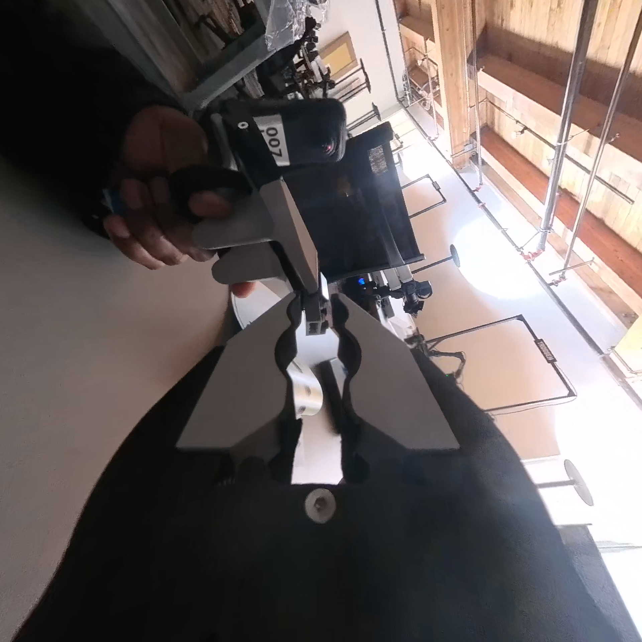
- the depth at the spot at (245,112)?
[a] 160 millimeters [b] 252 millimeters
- [a] 160 millimeters
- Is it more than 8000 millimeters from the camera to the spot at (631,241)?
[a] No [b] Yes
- [a] No
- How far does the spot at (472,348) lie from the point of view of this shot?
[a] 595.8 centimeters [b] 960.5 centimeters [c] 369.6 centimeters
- [c] 369.6 centimeters
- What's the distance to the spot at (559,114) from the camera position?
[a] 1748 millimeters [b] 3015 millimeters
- [b] 3015 millimeters
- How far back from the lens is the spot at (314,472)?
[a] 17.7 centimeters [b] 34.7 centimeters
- [b] 34.7 centimeters
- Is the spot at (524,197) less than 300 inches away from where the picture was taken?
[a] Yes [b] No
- [a] Yes
